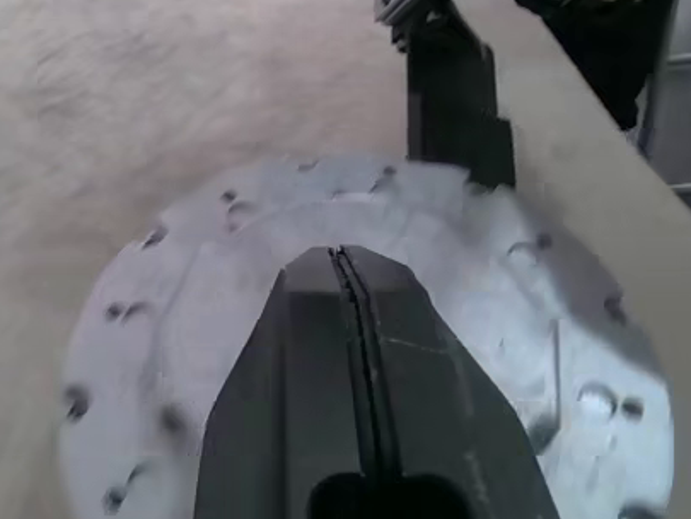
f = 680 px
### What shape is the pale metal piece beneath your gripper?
It is round, like a flat disc.

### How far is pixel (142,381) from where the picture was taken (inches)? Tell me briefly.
Maybe 4.2 in.

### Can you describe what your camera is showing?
A closed dark gripper points over a pale metal plate with holes in it, with a black part at its far edge, all on a beige surface.

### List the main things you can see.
Dark gripper, metal plate with holes, black part, beige surface

